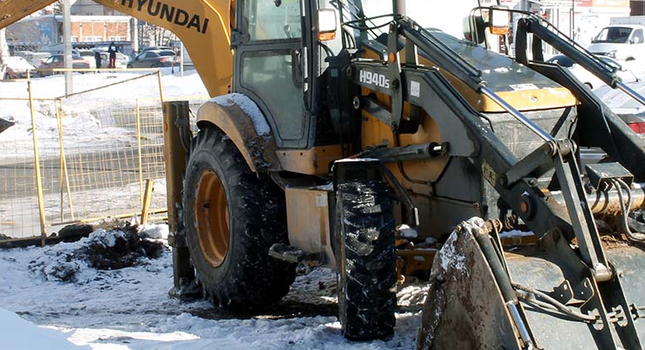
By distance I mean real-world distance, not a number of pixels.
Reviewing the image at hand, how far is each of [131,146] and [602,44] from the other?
28.6m

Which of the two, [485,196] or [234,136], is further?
[234,136]

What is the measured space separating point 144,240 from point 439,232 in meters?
4.96

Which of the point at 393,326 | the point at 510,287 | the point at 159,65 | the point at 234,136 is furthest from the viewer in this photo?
the point at 159,65

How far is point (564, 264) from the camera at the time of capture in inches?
235

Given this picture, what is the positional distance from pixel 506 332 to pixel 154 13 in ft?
19.5

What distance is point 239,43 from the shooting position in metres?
8.60

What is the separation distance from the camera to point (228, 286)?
8314 mm

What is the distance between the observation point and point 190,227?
8974mm

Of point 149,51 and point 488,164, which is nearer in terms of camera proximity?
point 488,164

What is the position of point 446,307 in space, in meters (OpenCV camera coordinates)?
(0.71, 0.76, 6.07)

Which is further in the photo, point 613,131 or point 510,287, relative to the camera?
point 613,131

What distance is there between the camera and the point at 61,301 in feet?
31.1

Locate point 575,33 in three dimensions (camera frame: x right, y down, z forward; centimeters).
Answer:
(1100, -617, 4532)

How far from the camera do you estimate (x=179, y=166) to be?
378 inches

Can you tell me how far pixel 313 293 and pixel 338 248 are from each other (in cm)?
226

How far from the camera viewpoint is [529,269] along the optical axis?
5909mm

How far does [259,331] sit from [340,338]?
754 millimetres

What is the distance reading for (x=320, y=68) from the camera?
7616mm

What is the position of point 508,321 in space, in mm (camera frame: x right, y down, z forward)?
(986, 779, 5587)

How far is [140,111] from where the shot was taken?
16865 millimetres

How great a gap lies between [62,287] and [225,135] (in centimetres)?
261

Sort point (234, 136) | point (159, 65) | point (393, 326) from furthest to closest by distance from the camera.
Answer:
1. point (159, 65)
2. point (234, 136)
3. point (393, 326)
